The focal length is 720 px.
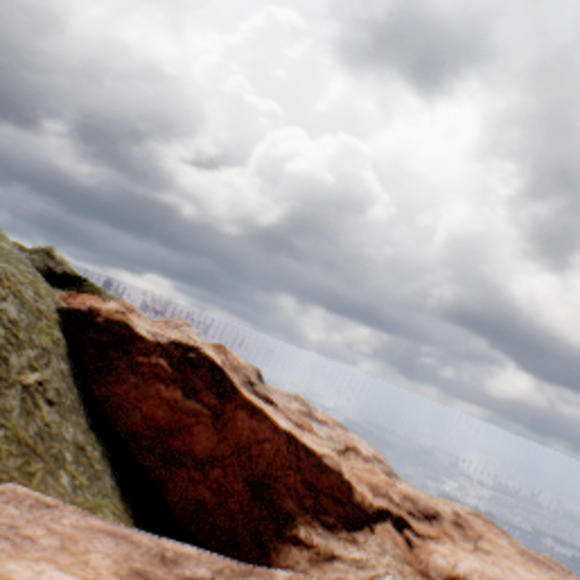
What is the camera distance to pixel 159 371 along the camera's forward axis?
49.1 meters

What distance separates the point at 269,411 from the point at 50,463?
1523 cm

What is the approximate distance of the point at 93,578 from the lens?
29.2 m

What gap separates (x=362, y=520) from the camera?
5363 centimetres

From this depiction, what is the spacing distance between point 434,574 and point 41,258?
42020 millimetres

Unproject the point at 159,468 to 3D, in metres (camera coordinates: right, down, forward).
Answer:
(-7.47, 9.80, 47.39)

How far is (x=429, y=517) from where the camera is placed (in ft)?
195

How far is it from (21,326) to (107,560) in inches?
680

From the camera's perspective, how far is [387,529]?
53.9 metres

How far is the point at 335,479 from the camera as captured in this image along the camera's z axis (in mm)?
52291

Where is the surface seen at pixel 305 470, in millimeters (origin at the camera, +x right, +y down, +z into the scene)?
(1351, 10941, 50994)

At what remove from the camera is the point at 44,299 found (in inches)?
1909

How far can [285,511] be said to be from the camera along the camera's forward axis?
49140 millimetres

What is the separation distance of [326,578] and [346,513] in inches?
271

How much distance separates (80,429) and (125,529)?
33.4 feet

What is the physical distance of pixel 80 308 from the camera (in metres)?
49.5

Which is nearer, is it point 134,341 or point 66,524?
point 66,524

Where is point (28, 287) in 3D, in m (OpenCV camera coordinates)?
(-15.93, -0.76, 47.30)

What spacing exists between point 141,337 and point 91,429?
698cm
